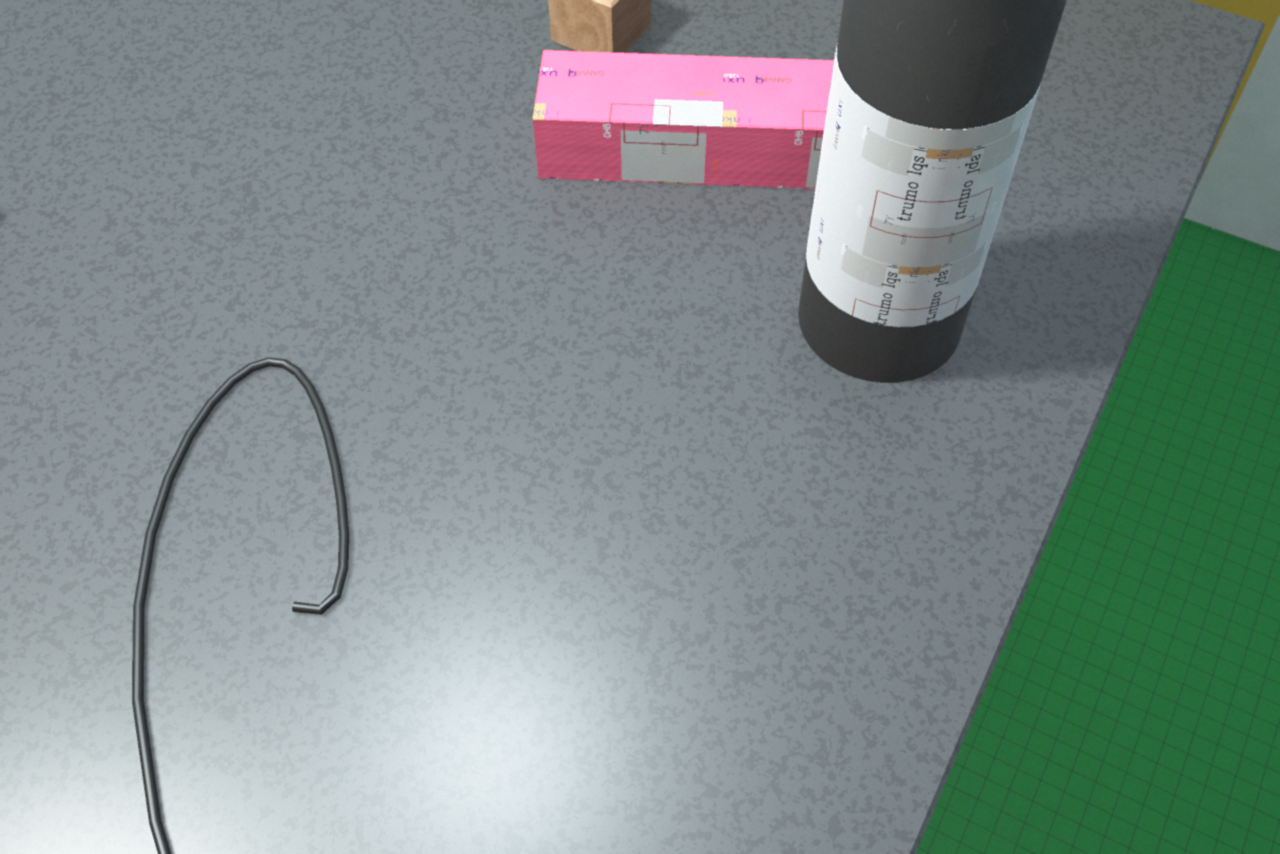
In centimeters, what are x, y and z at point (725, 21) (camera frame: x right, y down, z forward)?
(4.8, -22.7, 73.1)

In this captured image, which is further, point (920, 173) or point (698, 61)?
point (698, 61)

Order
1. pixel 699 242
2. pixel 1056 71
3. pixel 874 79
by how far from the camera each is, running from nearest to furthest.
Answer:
pixel 874 79
pixel 699 242
pixel 1056 71

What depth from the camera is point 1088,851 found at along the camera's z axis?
1.370 metres

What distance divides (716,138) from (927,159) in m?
0.175

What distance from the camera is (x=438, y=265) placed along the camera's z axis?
627 millimetres

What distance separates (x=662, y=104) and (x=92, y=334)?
0.289 meters

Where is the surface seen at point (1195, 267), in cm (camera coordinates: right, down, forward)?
(78.3, -22.5, 183.7)

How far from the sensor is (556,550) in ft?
1.762

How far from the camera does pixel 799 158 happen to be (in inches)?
25.13

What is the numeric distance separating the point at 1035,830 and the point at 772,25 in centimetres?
98.7

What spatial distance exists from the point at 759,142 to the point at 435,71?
0.194 m

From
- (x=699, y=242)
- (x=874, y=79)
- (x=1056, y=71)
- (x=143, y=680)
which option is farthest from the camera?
(x=1056, y=71)

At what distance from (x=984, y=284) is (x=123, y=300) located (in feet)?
1.337

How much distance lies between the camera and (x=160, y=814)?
47.3 centimetres

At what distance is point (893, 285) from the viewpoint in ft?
1.746

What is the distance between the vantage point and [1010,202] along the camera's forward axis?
65.0cm

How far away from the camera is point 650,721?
0.494m

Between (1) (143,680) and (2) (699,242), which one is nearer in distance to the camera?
(1) (143,680)

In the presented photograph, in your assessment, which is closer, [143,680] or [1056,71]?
[143,680]

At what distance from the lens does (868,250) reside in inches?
20.55

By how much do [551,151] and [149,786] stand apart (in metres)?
0.344

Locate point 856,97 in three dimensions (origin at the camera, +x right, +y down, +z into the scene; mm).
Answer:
(79, -120, 474)
